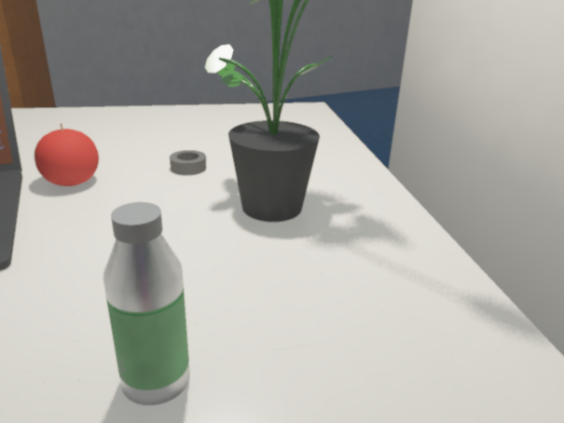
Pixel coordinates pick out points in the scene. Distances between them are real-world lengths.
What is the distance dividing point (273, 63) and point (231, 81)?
58 mm

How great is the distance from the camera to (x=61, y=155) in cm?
60.9

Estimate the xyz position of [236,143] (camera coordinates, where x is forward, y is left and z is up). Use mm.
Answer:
(544, 50, 75)

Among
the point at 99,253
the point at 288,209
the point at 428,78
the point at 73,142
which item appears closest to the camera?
the point at 99,253

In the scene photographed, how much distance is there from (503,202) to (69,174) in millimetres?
615

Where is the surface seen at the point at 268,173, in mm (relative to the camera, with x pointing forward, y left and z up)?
(545, 15, 42)

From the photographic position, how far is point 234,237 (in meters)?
0.55

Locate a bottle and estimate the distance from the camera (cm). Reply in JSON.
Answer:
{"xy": [146, 307], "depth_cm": 30.7}

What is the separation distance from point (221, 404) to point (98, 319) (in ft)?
0.47

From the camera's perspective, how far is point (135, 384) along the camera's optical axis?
338 millimetres

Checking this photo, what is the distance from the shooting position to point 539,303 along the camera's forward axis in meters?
0.68

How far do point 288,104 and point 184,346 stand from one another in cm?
75.9

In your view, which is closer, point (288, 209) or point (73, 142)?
point (288, 209)

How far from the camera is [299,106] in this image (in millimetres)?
1021

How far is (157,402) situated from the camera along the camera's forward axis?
1.135 ft

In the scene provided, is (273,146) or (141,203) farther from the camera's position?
(273,146)

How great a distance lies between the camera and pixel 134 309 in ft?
1.01

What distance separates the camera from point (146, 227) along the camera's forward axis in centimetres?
29.4
